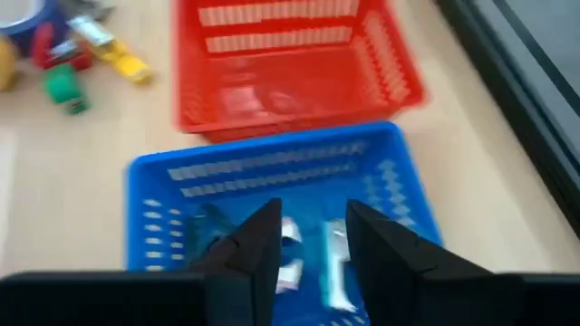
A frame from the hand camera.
Question: In 3D, how far are the fingertips from the dark blue roll at pixel (19, 31)? Answer in centimeters. Roughly is fine. Just the number.
Answer: 27

Question: Please check if the fingers are aligned to the blue basket at pixel (321, 167) within 4.4 centimeters. (yes/no)
Answer: Yes.

Question: From this vantage point, how far off is the blue basket at pixel (321, 167)? Answer in centimeters. Roughly is fine. Just the number.
Answer: 20

